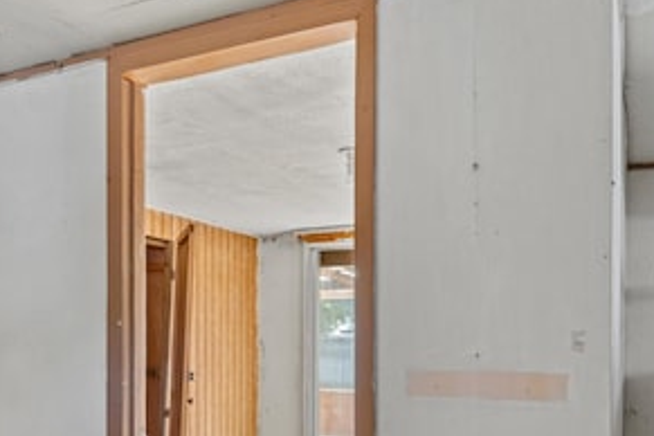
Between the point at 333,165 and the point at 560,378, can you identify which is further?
the point at 333,165

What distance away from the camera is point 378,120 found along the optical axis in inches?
77.2

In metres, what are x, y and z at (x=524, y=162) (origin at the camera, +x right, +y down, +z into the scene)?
(0.51, -0.13, 1.77)

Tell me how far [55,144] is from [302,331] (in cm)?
396

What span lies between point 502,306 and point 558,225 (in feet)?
0.81

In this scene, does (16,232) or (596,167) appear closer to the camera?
(596,167)

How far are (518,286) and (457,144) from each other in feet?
1.37

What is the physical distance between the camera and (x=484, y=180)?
181cm

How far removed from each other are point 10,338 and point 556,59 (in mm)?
2132

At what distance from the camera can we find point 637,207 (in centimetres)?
402

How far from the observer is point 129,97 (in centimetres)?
242

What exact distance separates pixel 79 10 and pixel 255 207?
2.97 metres

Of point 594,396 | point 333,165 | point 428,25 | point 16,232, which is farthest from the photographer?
point 333,165

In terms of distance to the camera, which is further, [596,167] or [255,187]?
[255,187]

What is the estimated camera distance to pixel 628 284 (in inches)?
157

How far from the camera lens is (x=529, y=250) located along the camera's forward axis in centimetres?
173

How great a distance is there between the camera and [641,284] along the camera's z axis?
3938 mm

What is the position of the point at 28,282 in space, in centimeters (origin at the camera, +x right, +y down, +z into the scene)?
(-116, 25, 249)

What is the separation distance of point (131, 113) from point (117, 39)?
0.25 m

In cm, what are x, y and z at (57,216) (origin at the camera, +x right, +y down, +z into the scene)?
(-102, 0, 247)

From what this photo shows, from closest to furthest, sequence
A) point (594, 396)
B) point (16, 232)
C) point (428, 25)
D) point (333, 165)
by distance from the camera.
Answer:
point (594, 396) → point (428, 25) → point (16, 232) → point (333, 165)

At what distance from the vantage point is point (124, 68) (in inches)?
94.6

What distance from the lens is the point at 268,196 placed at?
4710 mm
